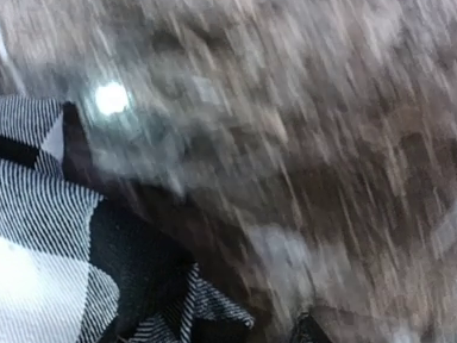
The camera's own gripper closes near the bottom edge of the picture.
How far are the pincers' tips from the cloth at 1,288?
5.3 centimeters.
